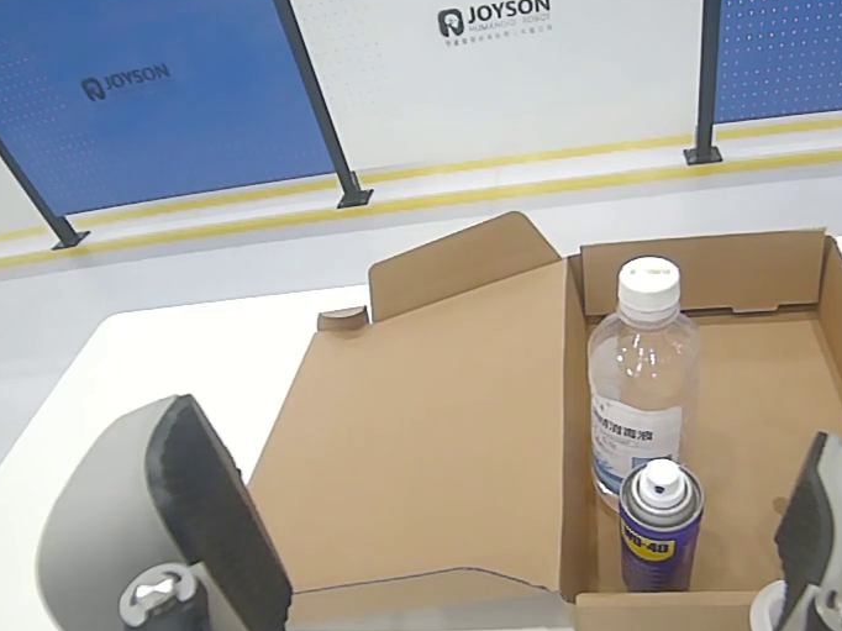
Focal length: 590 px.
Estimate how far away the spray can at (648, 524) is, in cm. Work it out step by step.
True size ~ 4.0 cm
Edge pixels: (620, 524), (699, 524)
Size in pixels = 699 - 620 = 79 px
Distance = focal length * true size / size in pixels = 590 * 4.0 / 79 = 29.9 cm
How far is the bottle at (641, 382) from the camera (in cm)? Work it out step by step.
True size ~ 5.7 cm
Edge pixels: (589, 382), (696, 382)
Size in pixels = 696 - 589 = 107 px
Distance = focal length * true size / size in pixels = 590 * 5.7 / 107 = 31.4 cm
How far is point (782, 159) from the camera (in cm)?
221.0
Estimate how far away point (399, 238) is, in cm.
223.6
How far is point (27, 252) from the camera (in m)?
2.730
